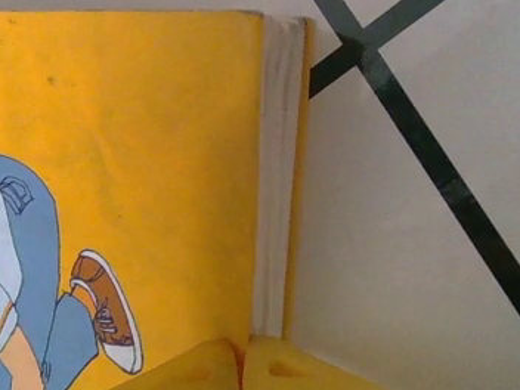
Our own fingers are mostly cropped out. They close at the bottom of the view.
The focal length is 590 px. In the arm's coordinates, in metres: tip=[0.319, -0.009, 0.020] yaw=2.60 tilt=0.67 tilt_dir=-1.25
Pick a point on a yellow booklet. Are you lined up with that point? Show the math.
Yellow booklet: at (49, 197)
Where the gripper would land, going straight down: (270, 351)
Gap right in the picture ≈ -0.042 m
Gap up in the picture ≈ 0.027 m
Picture right, in the arm's axes = (cos(yaw), sin(yaw)) = (cos(2.60), sin(2.60)) = (-0.857, 0.516)
Picture up, in the arm's axes = (-sin(yaw), cos(yaw)) = (-0.516, -0.857)
Move = gap right · picture right + gap up · picture up = -0.042 · (-0.857, 0.516) + 0.027 · (-0.516, -0.857) = (0.022, -0.045) m
New position = tip + move = (0.319, -0.009) + (0.022, -0.045) = (0.341, -0.054) m
Distance to move = √(0.022² + (-0.045)²) = 0.050 m
Lined up (within 0.02 m)? 0.050 ≥ 0.02, so no
